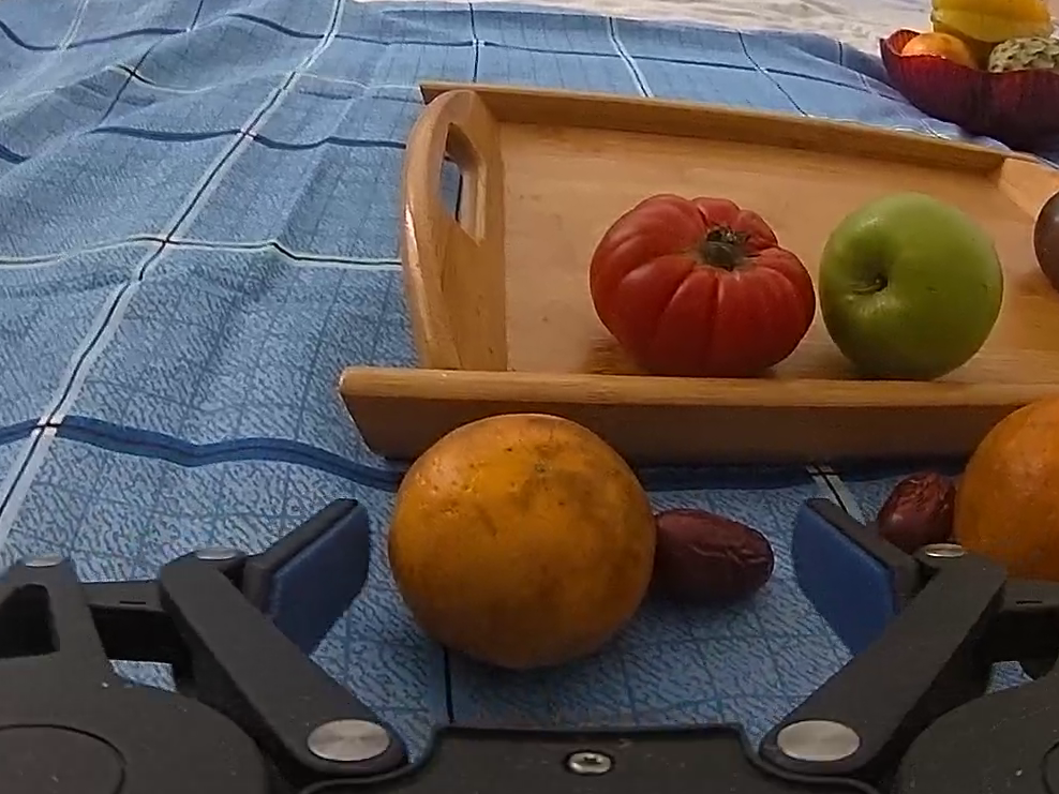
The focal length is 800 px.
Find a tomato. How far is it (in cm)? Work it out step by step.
Location: (696, 285)
Opposite edges: (590, 280), (814, 292)
Size in pixels = √((814 - 590)² + (292 - 280)²) = 224 px
Actual size ≈ 6.5 cm
Depth = focal length · actual size / size in pixels = 800 · 6.5 / 224 = 23.2 cm
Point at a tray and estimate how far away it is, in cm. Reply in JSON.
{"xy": [498, 304], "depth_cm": 25.6}
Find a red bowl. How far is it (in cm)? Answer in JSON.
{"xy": [1011, 106], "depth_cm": 55.0}
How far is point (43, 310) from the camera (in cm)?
22.6
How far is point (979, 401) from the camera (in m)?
0.214
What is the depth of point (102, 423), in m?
0.182
